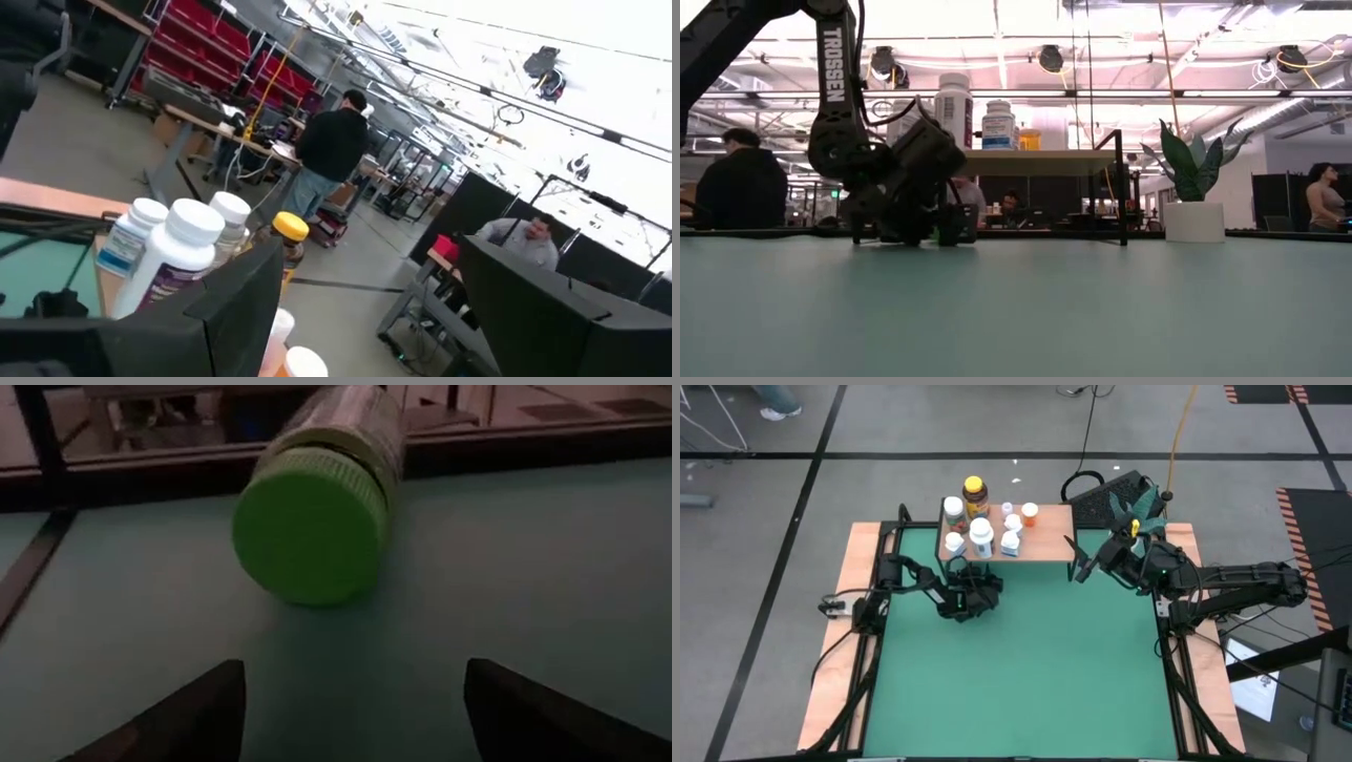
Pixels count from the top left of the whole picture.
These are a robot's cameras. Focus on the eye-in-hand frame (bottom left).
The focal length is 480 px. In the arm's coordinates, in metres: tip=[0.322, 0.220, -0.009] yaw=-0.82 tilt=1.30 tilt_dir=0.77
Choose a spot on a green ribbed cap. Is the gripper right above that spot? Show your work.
Green ribbed cap: pixel (317, 516)
Spot straight below the gripper: (357, 701)
Offset right in the image ≈ -0.008 m
Offset up in the image ≈ 0.039 m
Image right, in the arm's axes = (cos(yaw), sin(yaw)) = (cos(-0.82), sin(-0.82)) = (0.682, -0.731)
Image up, in the arm's axes = (-sin(yaw), cos(yaw)) = (0.731, 0.682)
Move = offset right · image right + offset up · image up = -0.008 · (0.682, -0.731) + 0.039 · (0.731, 0.682) = (0.023, 0.032) m
Target = tip + move = (0.322, 0.220) + (0.023, 0.032) = (0.345, 0.252) m
Length of the move = √(0.023² + 0.032²) = 0.039 m
Lined up (within 0.02 m)? 0.039 ≥ 0.02, so no
